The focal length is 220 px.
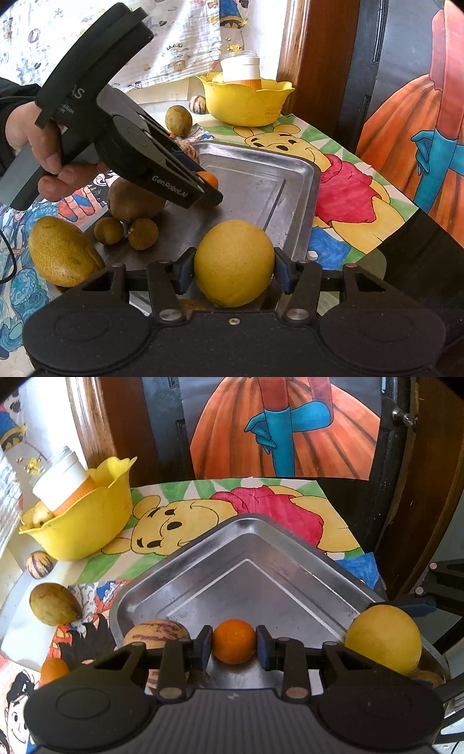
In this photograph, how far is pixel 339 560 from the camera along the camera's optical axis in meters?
0.204

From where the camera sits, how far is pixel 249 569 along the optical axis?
0.214 meters

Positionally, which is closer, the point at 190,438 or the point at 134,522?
the point at 134,522

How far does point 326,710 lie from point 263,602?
14.4 cm

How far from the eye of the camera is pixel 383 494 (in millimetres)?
625

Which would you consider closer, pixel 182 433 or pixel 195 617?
pixel 195 617

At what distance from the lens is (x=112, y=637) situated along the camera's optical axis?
0.187 metres

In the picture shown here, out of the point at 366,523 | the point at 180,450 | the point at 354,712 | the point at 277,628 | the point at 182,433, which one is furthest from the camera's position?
the point at 366,523

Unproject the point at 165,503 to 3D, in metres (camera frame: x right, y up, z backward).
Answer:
(-0.118, 0.132, -0.347)

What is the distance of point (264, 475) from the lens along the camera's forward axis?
59.9cm

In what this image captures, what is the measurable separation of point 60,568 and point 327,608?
0.382 meters

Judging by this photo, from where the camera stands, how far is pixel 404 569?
610mm

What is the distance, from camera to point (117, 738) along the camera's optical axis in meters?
0.035

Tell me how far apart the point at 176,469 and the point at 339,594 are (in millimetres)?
585

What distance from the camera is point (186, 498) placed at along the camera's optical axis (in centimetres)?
34.6

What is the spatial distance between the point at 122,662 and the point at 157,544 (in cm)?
21.4

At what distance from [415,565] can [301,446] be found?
1.797 feet

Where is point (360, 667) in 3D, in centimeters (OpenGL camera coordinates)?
(5.3, -3.7, -7.3)

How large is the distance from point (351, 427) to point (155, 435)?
584mm

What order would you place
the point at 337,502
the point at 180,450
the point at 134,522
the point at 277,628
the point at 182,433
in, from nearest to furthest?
the point at 277,628 → the point at 134,522 → the point at 182,433 → the point at 180,450 → the point at 337,502

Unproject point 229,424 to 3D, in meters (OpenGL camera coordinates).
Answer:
(-0.011, 0.417, -0.474)

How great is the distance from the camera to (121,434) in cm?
32.7

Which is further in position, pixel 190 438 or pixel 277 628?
pixel 190 438
